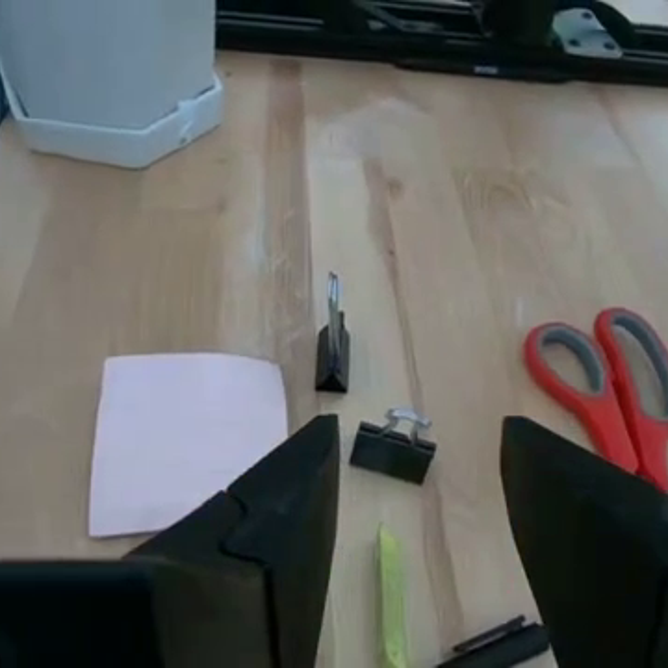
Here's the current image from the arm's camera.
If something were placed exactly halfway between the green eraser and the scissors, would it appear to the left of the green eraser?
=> No.
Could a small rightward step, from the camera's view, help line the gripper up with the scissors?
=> Yes.
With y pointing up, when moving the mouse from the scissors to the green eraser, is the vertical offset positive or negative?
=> Negative.
